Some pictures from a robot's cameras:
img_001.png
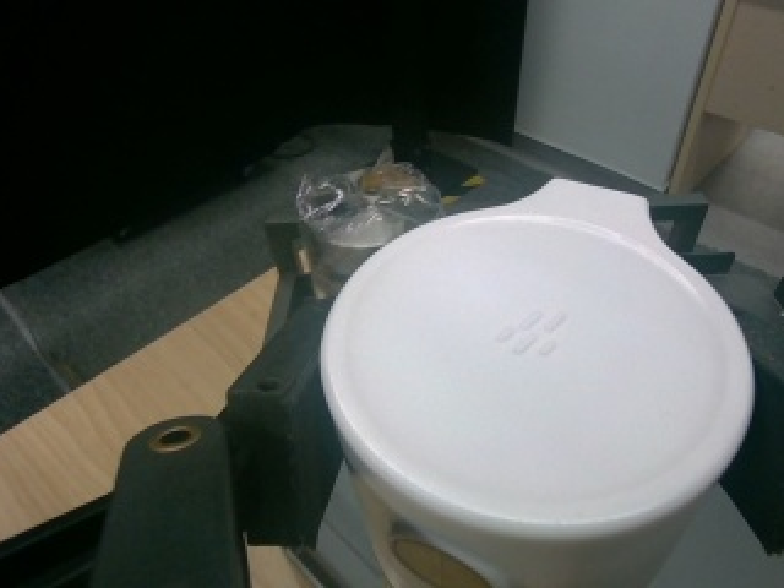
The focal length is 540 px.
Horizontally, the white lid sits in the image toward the right.
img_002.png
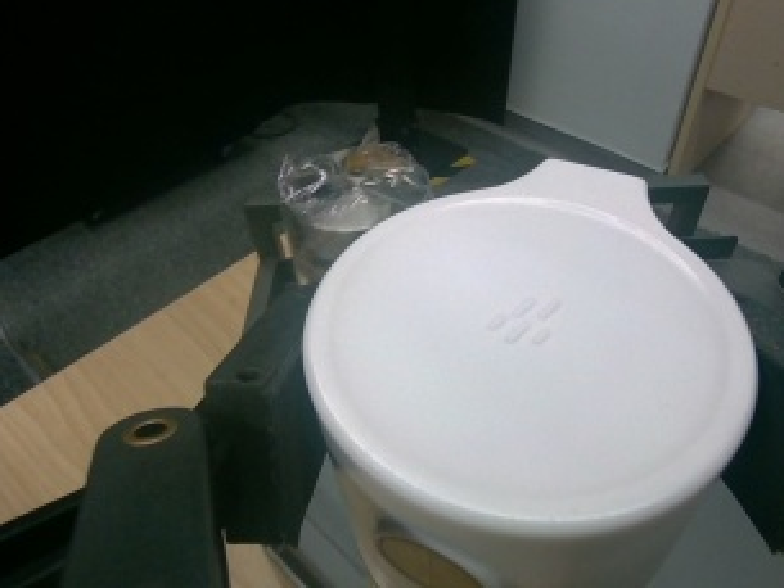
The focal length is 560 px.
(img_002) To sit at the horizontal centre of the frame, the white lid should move left.
